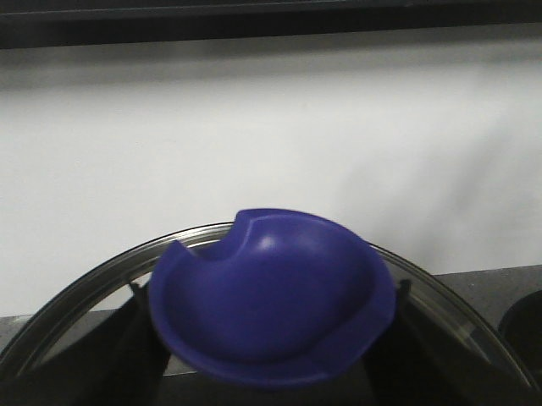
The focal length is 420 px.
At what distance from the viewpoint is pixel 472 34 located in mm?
383

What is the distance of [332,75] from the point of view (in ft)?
1.264

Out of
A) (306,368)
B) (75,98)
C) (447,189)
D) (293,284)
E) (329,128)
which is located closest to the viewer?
(306,368)

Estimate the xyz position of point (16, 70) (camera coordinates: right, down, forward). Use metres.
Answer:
(-0.211, -0.096, 0.350)

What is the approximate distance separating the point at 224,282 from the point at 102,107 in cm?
31.6

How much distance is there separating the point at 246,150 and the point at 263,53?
0.310 ft

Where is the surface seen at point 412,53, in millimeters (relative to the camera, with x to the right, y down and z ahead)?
(128, -121, 385)

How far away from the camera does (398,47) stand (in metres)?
0.380

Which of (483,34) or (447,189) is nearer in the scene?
(483,34)

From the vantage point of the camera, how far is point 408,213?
0.476m

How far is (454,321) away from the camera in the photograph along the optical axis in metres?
0.169

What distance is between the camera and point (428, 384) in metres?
0.075

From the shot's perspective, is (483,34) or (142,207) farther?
(142,207)

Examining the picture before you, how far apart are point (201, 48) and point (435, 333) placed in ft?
1.071

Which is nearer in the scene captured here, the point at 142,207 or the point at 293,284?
the point at 293,284

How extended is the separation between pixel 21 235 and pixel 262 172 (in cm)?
25.6

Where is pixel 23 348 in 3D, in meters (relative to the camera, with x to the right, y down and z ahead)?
(-0.083, 0.055, 0.142)

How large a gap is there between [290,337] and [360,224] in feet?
1.285

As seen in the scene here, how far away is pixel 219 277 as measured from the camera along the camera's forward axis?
0.350 feet

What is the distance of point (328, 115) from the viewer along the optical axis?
40.4 cm

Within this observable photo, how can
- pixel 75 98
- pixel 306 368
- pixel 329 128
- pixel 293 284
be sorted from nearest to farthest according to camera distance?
1. pixel 306 368
2. pixel 293 284
3. pixel 75 98
4. pixel 329 128

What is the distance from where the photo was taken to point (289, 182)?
0.438 metres

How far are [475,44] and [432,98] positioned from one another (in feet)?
0.193
